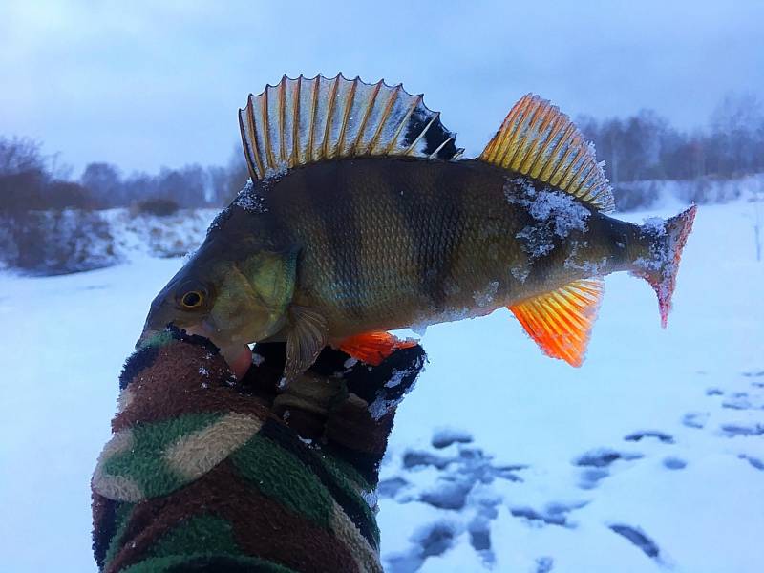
The z-distance from the camera to the perch fish is 32.8 cm.
Measured point to point, the perch fish @ 408,227 and pixel 251,308 are 7.5 cm apart.
The distance between the lens and pixel 174,321 is 32.7 cm.
The depth at pixel 365,124 is 34.5 cm.
In camera coordinates, pixel 251,308 has a depth of 32.5 cm.
